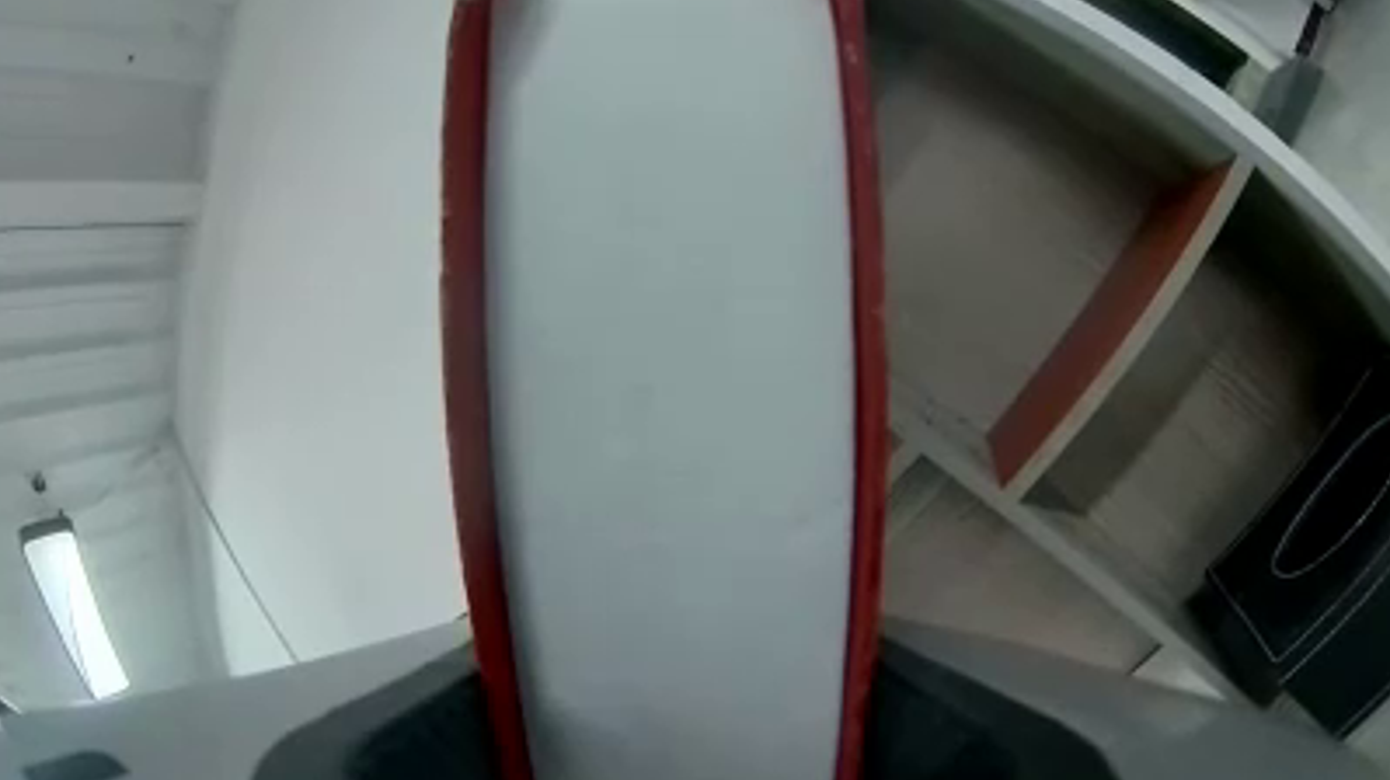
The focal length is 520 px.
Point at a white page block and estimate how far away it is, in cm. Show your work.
Pixel: (660, 503)
Endpoints: (502, 537), (851, 528)
Size in the image = sqrt((851 - 502)**2 + (537 - 528)**2) = 349 px
True size ~ 4.6 cm
Depth = focal length * true size / size in the image = 520 * 4.6 / 349 = 6.9 cm
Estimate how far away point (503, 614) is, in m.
0.068
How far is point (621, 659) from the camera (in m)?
0.068
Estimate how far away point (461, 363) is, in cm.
6.4
